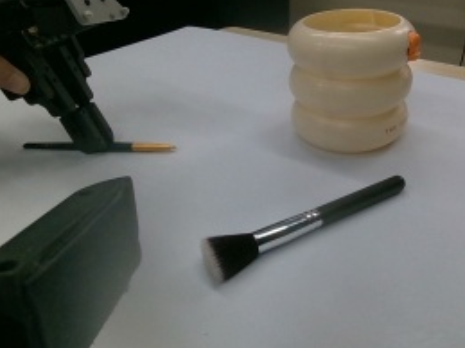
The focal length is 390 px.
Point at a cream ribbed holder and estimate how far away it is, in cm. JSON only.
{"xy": [352, 45], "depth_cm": 27.4}
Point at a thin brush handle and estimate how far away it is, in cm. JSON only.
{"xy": [273, 235], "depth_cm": 23.5}
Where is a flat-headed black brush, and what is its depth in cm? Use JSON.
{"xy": [230, 252], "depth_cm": 22.0}
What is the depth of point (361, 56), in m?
0.276
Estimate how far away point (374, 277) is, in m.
0.218
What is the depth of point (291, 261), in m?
0.231
